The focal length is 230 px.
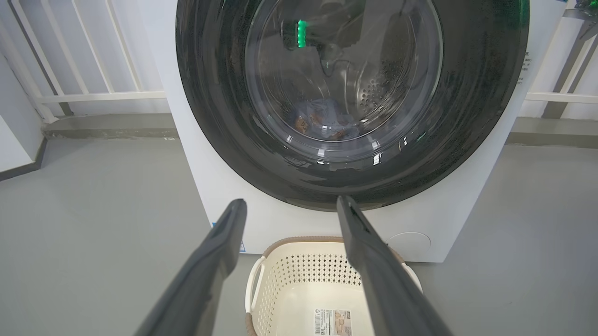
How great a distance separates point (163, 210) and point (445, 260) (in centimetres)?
84.0

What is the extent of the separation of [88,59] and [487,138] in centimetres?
162.6

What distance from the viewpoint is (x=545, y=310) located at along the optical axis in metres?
0.440

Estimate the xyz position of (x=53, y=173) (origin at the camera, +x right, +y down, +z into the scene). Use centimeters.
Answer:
(-106.0, 4.7, 94.2)

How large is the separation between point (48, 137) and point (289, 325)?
5.440 feet

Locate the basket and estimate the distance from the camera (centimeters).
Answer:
(299, 270), 51.7 centimeters

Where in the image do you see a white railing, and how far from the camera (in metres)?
(93, 95), 1.185 metres

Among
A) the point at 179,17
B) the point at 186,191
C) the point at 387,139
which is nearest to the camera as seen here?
the point at 179,17

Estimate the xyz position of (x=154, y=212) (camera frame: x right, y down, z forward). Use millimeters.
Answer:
(-467, 161, 737)

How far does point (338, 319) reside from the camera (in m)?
0.459

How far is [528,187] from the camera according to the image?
0.781m

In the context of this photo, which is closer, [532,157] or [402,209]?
[402,209]

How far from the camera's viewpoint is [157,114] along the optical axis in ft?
4.204

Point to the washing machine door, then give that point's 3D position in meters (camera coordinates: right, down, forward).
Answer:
[215,93], at (-0.125, -0.106, 0.347)

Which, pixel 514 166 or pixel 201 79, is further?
pixel 514 166

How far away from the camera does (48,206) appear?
30.37 inches

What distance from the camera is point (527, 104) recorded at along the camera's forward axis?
46.29 inches

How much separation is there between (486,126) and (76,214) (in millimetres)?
1116

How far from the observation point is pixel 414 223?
476 mm

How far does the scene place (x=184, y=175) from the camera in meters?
0.891
